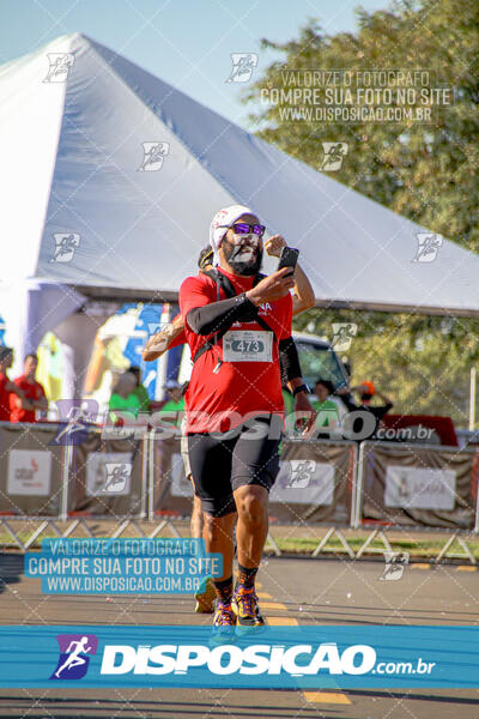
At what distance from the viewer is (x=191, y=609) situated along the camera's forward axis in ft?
23.0

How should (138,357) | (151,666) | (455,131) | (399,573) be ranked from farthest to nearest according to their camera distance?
(455,131) > (138,357) > (399,573) > (151,666)

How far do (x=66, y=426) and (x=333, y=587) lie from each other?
3.20 metres

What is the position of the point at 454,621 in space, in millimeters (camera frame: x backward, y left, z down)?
(-6934, -1433, 1745)

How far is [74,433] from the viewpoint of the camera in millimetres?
10211

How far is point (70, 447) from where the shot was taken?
10188 mm

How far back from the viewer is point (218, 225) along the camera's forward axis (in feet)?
17.0

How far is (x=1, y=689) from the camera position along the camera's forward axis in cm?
433

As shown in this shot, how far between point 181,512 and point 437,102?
1756cm

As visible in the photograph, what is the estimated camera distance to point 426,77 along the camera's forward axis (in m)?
25.1

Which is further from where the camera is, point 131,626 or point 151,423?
point 151,423

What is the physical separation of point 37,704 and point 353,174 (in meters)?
26.8

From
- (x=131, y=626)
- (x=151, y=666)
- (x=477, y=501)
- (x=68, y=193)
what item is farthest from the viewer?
(x=68, y=193)

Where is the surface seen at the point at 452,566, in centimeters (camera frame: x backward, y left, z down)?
(-1066, -218, 212)

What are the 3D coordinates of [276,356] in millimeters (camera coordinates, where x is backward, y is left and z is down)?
(-5133, -180, -15)

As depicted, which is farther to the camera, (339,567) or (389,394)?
(389,394)

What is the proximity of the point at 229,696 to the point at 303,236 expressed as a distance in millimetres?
10762

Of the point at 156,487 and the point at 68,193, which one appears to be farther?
the point at 68,193

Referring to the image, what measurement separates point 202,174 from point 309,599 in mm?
8184

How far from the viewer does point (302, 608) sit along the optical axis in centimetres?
729

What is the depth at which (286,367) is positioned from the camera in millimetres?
5648

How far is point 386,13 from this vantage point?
2916 cm

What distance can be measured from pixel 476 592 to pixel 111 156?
8282 millimetres
